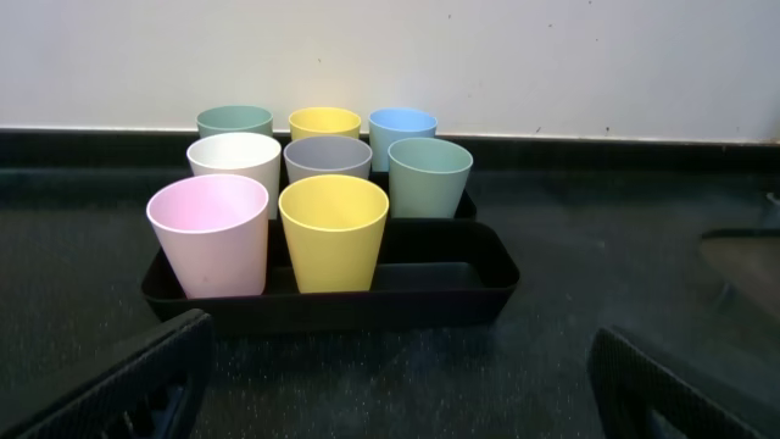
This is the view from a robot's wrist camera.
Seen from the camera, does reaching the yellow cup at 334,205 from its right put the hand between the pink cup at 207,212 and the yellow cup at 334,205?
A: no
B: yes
A
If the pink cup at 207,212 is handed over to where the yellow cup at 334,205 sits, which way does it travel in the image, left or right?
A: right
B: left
A
